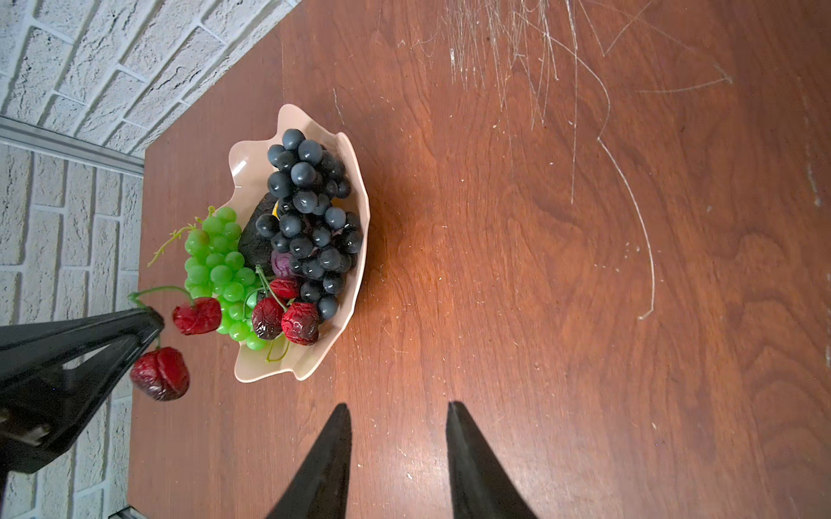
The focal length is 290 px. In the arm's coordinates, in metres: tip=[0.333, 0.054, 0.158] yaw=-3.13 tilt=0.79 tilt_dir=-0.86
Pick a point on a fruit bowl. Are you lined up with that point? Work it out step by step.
Fruit bowl: at (249, 164)
Spot straight below the gripper: (504, 343)
Gap right in the image ~ -0.269 m
Gap up in the image ~ 0.175 m
Image right, in the arm's axes = (cos(yaw), sin(yaw)) = (cos(-3.13), sin(-3.13)) = (-1.000, -0.012)
Image up, in the arm's axes = (-sin(yaw), cos(yaw)) = (0.012, -1.000)
Move = gap right * image right + gap up * image up = -0.269 * (-1.000, -0.012) + 0.175 * (0.012, -1.000) = (0.271, -0.172) m
Target = tip + move = (0.333, 0.054) + (0.271, -0.172) = (0.604, -0.118) m
Length of the move = sqrt(0.271**2 + (-0.172)**2) = 0.321 m
Lined up (within 0.02 m)? 0.321 >= 0.02, so no
